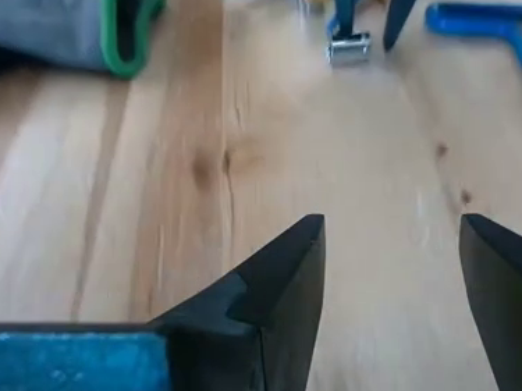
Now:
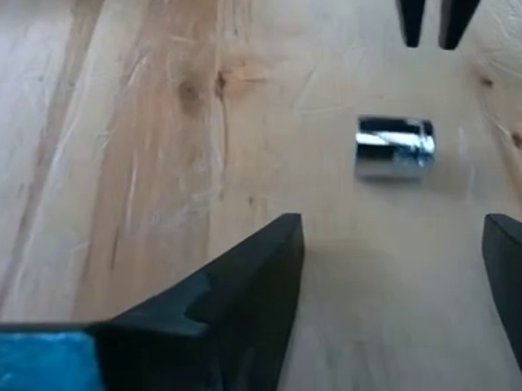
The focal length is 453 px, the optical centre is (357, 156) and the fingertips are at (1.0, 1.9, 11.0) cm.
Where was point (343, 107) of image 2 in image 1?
[325, 178]
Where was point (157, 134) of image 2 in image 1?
[178, 206]
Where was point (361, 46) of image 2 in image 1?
[340, 124]
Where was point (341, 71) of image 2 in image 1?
[324, 146]
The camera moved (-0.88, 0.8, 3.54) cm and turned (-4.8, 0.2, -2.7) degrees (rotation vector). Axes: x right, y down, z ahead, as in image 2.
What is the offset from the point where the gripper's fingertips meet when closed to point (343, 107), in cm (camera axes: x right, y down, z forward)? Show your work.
Same point in image 1: (325, 178)
Lens distortion: small
Corrected for the turn = (325, 178) rotated by (4.8, -0.2, 2.7) degrees = (323, 138)
Disparity in y = 138 − 107 = 31 px
Pixels from centre = 138 − 156 = -18 px
Depth = (focal length × move down − pixels from centre × move ahead) / disparity = (453 × 0.8 − (-18) × 3.54) / 31 = (362.4 − (-63.72)) / 31 = 426.12 / 31 = 13.7 cm
Right of the camera = (x − centre x) × depth / focal length = (343 − 357) × 13.7 / 453 = -0.4 cm
Down from the camera = (y − centre y) × depth / focal length = (107 − 156) × 13.7 / 453 = -1.5 cm
From the fingertips = (right, down, depth) − fingertips = (-0.4, -1.5, 13.7) − (1.0, 1.9, 11.0) = (-1.4, -3.4, 2.7) cm
Between the fingers? no
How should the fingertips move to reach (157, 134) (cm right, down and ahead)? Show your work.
Same point in image 1: (178, 206)
Lens distortion: small
Corrected for the turn = (178, 206) rotated by (4.8, -0.2, 2.7) degrees = (176, 159)
Disparity in y = 159 − 134 = 25 px
Pixels from centre = 159 − 156 = 3 px
Depth = (focal length × move down − pixels from centre × move ahead) / disparity = (453 × 0.8 − 3 × 3.54) / 25 = (362.4 − 10.62) / 25 = 351.78 / 25 = 14.1 cm
Right of the camera = (x − centre x) × depth / focal length = (157 − 357) × 14.1 / 453 = -6.2 cm
Down from the camera = (y − centre y) × depth / focal length = (134 − 156) × 14.1 / 453 = -0.7 cm
From the fingertips = (right, down, depth) − fingertips = (-6.2, -0.7, 14.1) − (1.0, 1.9, 11.0) = (-7.2, -2.6, 3.1) cm
Between the fingers? no
